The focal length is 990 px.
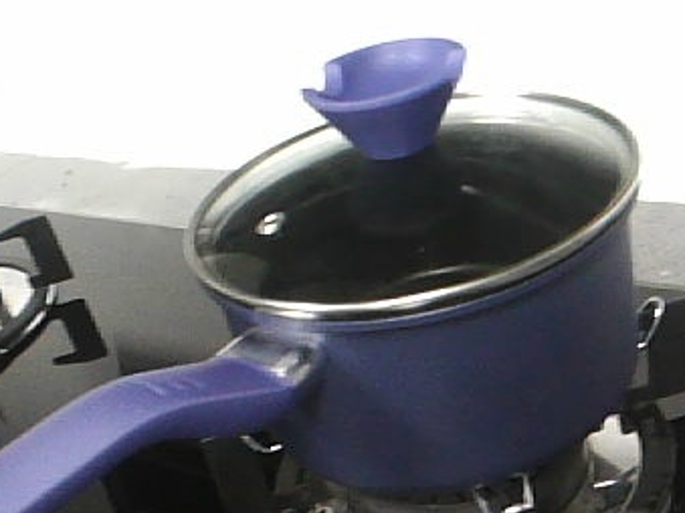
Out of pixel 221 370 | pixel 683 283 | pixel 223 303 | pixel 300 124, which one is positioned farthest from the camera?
pixel 300 124

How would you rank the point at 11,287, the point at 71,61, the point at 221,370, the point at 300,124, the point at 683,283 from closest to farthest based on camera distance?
the point at 221,370 → the point at 683,283 → the point at 11,287 → the point at 300,124 → the point at 71,61

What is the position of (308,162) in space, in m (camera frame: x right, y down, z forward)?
(-0.014, -0.037, 0.403)

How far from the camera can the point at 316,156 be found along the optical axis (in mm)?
405

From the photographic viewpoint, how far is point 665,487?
40.7 cm

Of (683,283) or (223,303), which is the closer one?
(223,303)

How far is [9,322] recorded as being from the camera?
2.162ft

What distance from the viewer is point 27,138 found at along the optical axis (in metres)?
0.956

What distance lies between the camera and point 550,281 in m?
0.316

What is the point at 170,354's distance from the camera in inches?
23.88

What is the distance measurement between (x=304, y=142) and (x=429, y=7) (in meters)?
0.260

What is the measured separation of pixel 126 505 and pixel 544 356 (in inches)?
10.01

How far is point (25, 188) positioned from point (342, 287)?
628 millimetres

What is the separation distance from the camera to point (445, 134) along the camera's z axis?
1.303 feet

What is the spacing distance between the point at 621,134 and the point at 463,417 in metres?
0.121

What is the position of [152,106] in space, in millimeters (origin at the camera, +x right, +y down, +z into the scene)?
(-156, -123, 839)

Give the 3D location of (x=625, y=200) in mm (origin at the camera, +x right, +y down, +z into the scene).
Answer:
(95, -19, 331)

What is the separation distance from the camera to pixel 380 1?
2.170ft

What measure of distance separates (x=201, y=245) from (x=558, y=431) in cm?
14.9

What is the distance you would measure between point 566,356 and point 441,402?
0.151 feet

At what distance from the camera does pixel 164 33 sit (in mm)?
786

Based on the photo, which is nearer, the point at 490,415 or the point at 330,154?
the point at 490,415

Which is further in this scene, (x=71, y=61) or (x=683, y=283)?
(x=71, y=61)
